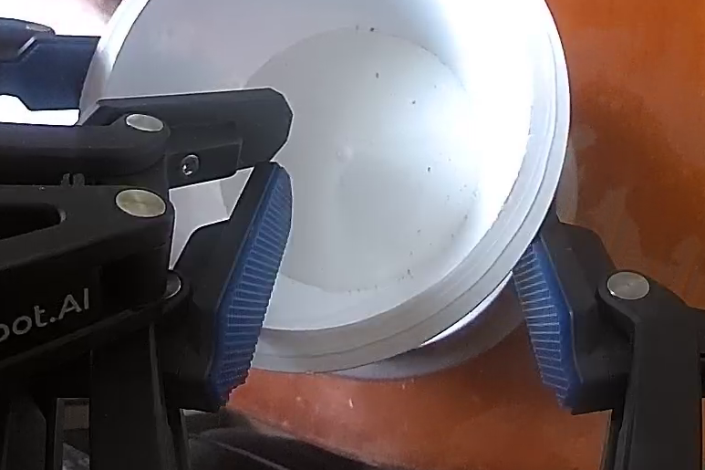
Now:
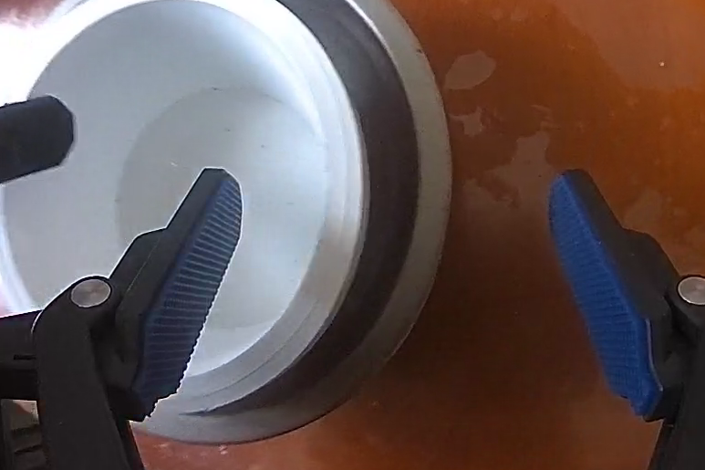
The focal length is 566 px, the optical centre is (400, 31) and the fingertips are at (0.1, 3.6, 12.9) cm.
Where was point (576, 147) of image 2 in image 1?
[644, 199]
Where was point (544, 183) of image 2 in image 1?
[621, 222]
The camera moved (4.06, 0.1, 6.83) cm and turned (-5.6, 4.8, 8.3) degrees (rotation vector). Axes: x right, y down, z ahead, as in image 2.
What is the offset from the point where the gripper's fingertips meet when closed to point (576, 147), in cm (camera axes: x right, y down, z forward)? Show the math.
Same point in image 1: (644, 199)
Lens distortion: too large to triangulate
Depth ≈ 16.7 cm
Right of the camera ≈ 5.5 cm
Down from the camera ≈ 3.6 cm
From the fingertips = (right, down, depth) - fingertips = (5.5, 3.6, 16.7) - (0.1, 3.6, 12.9) = (5.4, 0.0, 3.8) cm
Between the fingers? no
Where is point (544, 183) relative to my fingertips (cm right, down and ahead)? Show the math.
Same point in image 1: (621, 222)
Lens distortion: too large to triangulate
Depth ≈ 16.4 cm
Right of the camera ≈ 4.4 cm
Down from the camera ≈ 4.6 cm
From the fingertips = (right, down, depth) - fingertips = (4.4, 4.6, 16.4) - (0.1, 3.6, 12.9) = (4.3, 1.0, 3.5) cm
Between the fingers? no
